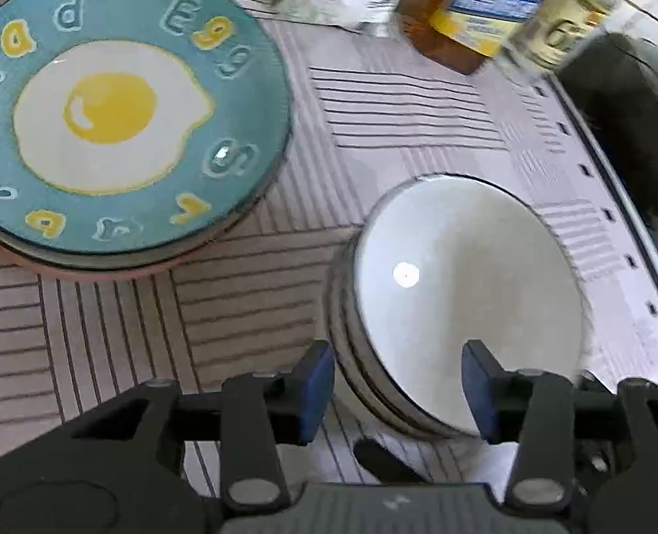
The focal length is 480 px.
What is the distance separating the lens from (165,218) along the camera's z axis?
8.66 inches

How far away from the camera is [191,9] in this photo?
272mm

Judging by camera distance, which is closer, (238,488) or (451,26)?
(238,488)

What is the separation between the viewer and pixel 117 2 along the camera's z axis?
0.844 feet

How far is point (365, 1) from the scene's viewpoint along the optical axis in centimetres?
34.6

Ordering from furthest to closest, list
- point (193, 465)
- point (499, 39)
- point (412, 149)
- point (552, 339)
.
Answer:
1. point (499, 39)
2. point (412, 149)
3. point (193, 465)
4. point (552, 339)

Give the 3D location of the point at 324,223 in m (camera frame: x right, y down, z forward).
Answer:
(-0.003, -0.027, 0.299)

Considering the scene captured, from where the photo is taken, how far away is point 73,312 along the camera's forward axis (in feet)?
0.714

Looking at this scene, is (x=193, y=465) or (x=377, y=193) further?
(x=377, y=193)

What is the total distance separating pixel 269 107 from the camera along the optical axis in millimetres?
258

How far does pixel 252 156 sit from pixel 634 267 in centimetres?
40.2

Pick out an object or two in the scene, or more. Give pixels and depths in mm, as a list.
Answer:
- teal fried-egg plate (115, 124): 241 mm

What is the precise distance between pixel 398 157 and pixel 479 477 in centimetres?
22.8

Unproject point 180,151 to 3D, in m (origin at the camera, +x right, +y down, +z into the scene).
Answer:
(-0.080, -0.061, 0.249)

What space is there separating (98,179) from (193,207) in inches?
2.16

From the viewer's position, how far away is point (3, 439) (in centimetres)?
17.7

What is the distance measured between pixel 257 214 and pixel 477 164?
0.658 ft

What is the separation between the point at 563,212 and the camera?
413 millimetres
